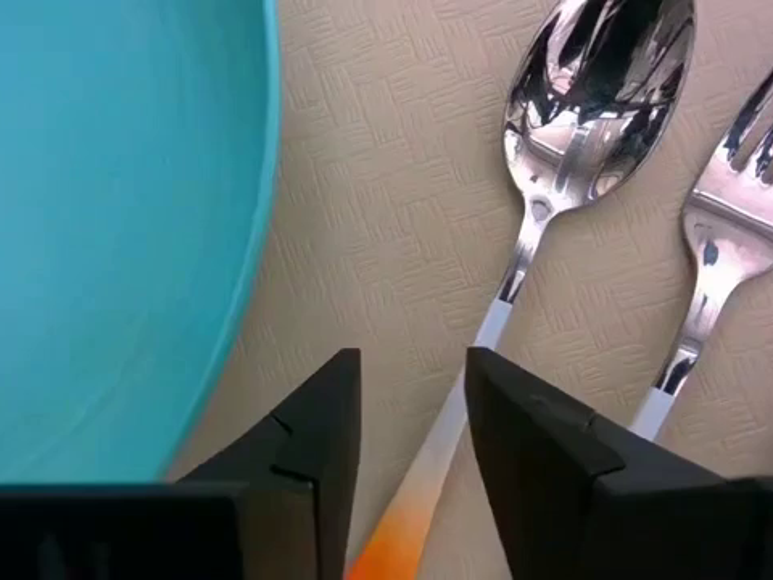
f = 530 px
Question: If sunlight bounced off a mirror at the fork near (757,153) and landed on the spoon near (596,81), which way in the frame would the reflected light travel, left or right?
Answer: Left.

Question: Suppose the frame gets spun around a half turn. Would the fork near (757,153) then be to the left or right of the spoon near (596,81)?
Answer: Left.

